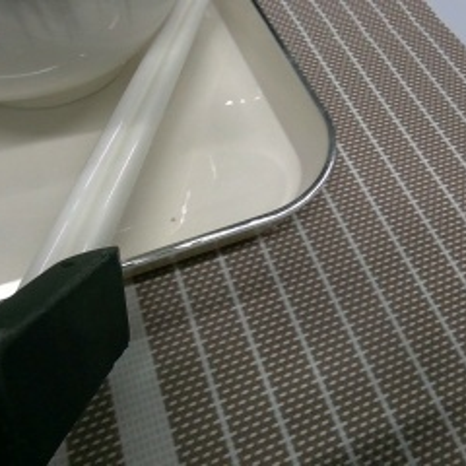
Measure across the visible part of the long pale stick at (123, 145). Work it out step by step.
Real size ≈ 1.4 cm
Edge pixels: (101, 134), (144, 157)
Size in pixels = √((144 - 101)² + (157 - 134)²) = 49 px
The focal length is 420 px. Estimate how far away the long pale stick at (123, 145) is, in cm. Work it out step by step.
Depth = focal length · real size / size in pixels = 420 · 1.4 / 49 = 12.0 cm
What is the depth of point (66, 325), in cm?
6.5
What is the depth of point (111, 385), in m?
0.104
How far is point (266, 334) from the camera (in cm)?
11.3
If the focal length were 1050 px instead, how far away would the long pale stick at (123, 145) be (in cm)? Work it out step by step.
Depth = focal length · real size / size in pixels = 1050 · 1.4 / 49 = 30.0 cm
